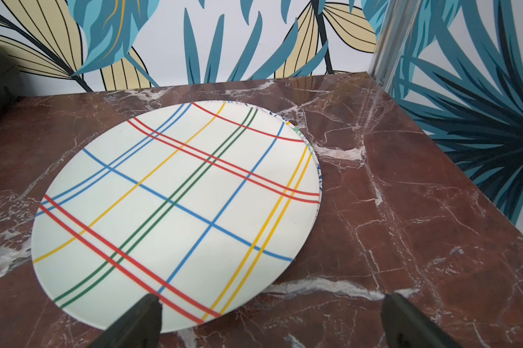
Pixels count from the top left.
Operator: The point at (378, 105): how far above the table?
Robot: about 0.0 inches
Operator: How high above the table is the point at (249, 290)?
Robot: about 0.8 inches
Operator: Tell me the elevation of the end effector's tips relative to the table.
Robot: about 3.3 inches
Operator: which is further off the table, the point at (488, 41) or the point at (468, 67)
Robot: the point at (488, 41)
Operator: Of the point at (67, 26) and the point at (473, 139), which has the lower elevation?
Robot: the point at (473, 139)
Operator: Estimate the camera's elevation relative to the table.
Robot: about 7.4 inches
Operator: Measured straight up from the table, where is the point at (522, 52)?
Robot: about 3.8 inches
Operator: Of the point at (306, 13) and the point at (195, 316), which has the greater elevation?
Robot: the point at (306, 13)
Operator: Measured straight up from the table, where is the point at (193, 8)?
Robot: about 3.7 inches
